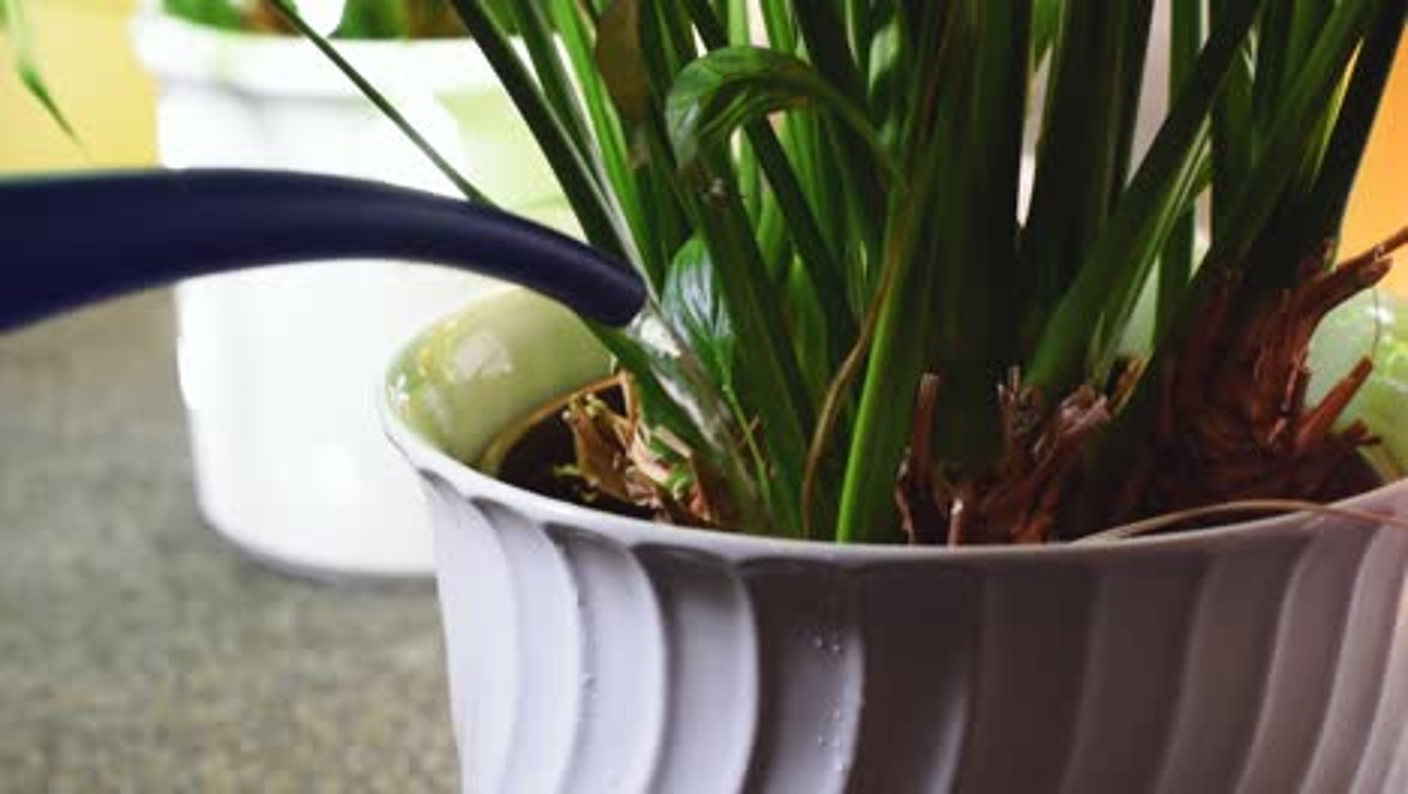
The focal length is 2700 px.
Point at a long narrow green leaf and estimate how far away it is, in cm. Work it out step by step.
Location: (750, 100)
Opposite edges: (669, 97), (864, 115)
Apparent size = sqrt((864 - 669)**2 + (115 - 97)**2) = 196 px
True size ~ 4.0 cm
Depth = focal length * true size / apparent size = 2700 * 4.0 / 196 = 55.1 cm
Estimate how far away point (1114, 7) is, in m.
0.605
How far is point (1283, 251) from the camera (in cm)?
62.5
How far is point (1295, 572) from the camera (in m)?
0.596
